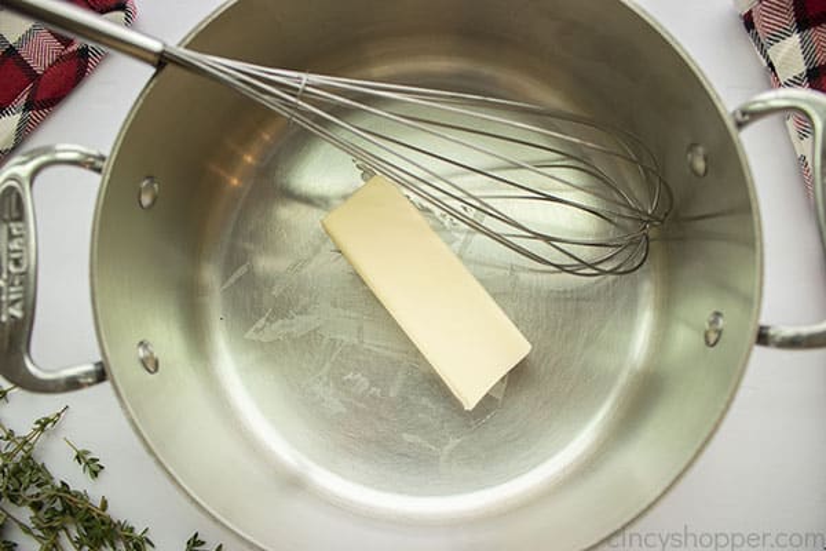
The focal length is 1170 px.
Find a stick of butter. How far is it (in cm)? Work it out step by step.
Pixel: (427, 288)
Edges: (350, 197), (499, 379)
Span in pixels = √((499 - 350)² + (379 - 197)²) = 235 px
Actual span ≈ 11.9 cm
Depth = focal length × actual span / span in pixels = 1170 × 11.9 / 235 = 59.2 cm
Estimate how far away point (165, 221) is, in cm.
60.4
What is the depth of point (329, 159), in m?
0.636
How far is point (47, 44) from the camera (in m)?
0.610
